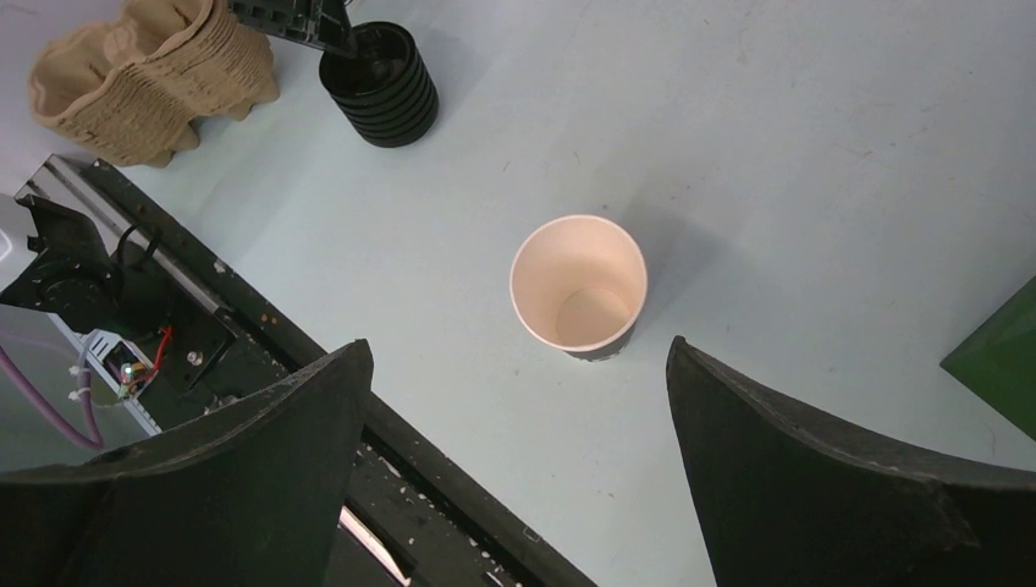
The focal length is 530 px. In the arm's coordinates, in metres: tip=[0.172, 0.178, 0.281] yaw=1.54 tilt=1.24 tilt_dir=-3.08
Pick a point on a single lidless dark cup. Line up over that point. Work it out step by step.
Single lidless dark cup: pixel (577, 284)
Where the gripper would land: (607, 431)
Error right in the picture ≈ -0.015 m
Error up in the picture ≈ 0.113 m
Picture right, in the arm's axes = (cos(yaw), sin(yaw)) = (cos(1.54), sin(1.54)) = (0.031, 1.000)
Picture up, in the arm's axes = (-sin(yaw), cos(yaw)) = (-1.000, 0.031)
Move = error right × picture right + error up × picture up = -0.015 × (0.031, 1.000) + 0.113 × (-1.000, 0.031) = (-0.113, -0.011) m
Goal = tip + move = (0.172, 0.178) + (-0.113, -0.011) = (0.059, 0.167) m
Distance to move = √((-0.113)² + (-0.011)²) = 0.114 m
Already lined up (within 0.02 m)? 0.114 ≥ 0.02, so no
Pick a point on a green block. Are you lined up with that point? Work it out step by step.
Green block: pixel (996, 355)
Where the gripper would land: (607, 431)
Error right in the picture ≈ 0.238 m
Error up in the picture ≈ 0.035 m
Picture right, in the arm's axes = (cos(yaw), sin(yaw)) = (cos(1.54), sin(1.54)) = (0.031, 1.000)
Picture up, in the arm's axes = (-sin(yaw), cos(yaw)) = (-1.000, 0.031)
Move = error right × picture right + error up × picture up = 0.238 × (0.031, 1.000) + 0.035 × (-1.000, 0.031) = (-0.028, 0.239) m
Goal = tip + move = (0.172, 0.178) + (-0.028, 0.239) = (0.144, 0.417) m
Distance to move = √((-0.028)² + 0.239²) = 0.241 m
Lined up (within 0.02 m)? 0.241 ≥ 0.02, so no
